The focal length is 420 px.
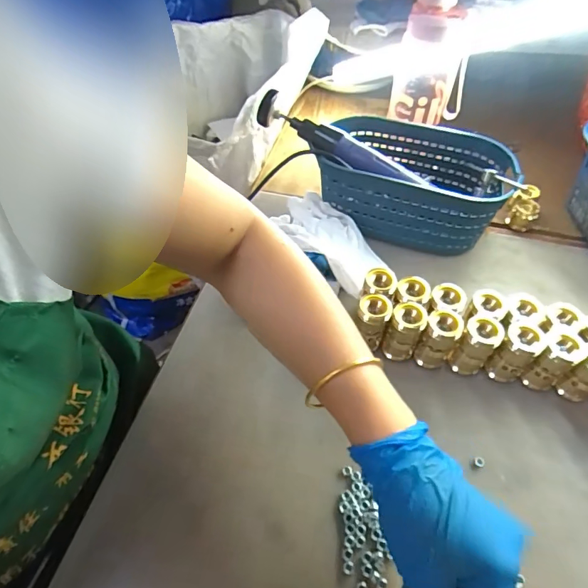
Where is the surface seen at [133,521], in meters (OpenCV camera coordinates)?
(-0.128, 0.181, 0.333)

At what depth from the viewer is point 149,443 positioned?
1.208 feet

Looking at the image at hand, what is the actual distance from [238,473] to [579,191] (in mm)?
528

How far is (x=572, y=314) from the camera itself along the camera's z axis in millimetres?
383

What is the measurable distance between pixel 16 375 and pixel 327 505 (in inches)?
9.64

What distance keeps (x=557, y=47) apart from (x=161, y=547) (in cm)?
86.1

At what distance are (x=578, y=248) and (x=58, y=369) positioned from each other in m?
0.570

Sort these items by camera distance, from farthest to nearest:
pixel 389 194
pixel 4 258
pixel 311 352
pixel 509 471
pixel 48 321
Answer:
1. pixel 389 194
2. pixel 509 471
3. pixel 311 352
4. pixel 48 321
5. pixel 4 258

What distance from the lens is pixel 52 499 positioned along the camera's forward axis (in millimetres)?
331

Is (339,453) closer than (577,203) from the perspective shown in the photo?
Yes

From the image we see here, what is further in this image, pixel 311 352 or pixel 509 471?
pixel 509 471

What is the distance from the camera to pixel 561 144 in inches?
24.46

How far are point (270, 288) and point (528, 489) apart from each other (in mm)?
272

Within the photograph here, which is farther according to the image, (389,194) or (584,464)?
(389,194)

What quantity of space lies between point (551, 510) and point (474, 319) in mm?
163

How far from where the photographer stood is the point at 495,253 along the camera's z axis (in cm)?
50.1

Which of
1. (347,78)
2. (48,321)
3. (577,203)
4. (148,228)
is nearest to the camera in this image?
(48,321)

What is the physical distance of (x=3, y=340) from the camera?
0.220 meters

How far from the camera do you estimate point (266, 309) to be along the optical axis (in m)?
0.314

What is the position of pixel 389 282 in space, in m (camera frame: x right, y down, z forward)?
(0.093, -0.011, 0.407)

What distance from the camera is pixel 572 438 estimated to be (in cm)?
37.5

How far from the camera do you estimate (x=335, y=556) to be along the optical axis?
316 millimetres

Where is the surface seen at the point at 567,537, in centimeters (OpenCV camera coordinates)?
(21.4, 19.0, 32.7)
